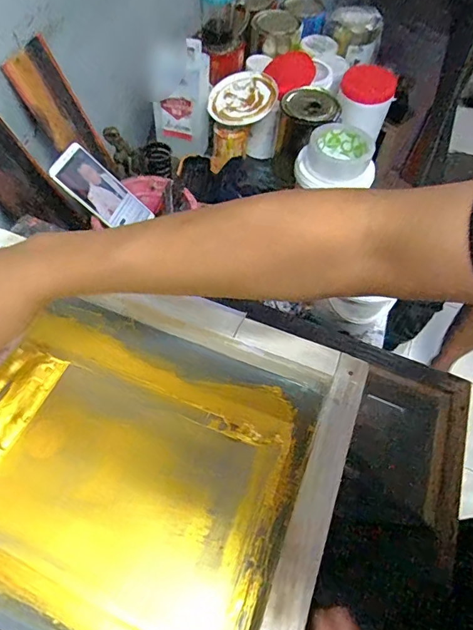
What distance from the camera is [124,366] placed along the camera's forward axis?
466 mm

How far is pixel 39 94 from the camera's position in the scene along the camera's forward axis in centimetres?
63.4

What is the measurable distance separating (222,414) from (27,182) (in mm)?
444

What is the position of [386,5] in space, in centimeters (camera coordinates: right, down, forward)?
(30.1, -62.5, 90.6)

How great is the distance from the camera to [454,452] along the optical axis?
18.20 inches

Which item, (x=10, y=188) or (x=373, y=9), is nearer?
(x=10, y=188)

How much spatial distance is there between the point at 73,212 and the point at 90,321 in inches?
10.72

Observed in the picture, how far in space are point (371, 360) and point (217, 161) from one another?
0.518 meters

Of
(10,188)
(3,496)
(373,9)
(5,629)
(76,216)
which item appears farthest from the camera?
(373,9)

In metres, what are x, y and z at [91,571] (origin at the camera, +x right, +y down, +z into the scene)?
(-0.122, 0.214, 0.365)

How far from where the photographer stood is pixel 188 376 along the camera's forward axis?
0.466 meters

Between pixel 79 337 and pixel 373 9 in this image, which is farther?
pixel 373 9

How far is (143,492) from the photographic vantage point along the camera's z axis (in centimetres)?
39.9

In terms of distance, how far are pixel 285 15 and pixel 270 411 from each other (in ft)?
2.922

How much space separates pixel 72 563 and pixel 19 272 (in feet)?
0.810

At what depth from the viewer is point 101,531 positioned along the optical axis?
37.9 cm

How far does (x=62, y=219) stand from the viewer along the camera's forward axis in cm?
67.0

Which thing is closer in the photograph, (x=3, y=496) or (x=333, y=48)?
(x=3, y=496)

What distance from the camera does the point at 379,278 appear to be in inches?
11.37

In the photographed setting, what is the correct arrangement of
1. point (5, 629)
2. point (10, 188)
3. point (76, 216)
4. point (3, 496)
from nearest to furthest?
point (5, 629), point (3, 496), point (10, 188), point (76, 216)

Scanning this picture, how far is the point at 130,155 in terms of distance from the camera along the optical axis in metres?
0.700

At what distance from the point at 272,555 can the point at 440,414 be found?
0.236m

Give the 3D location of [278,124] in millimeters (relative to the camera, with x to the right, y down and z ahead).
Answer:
(79, -363, 847)
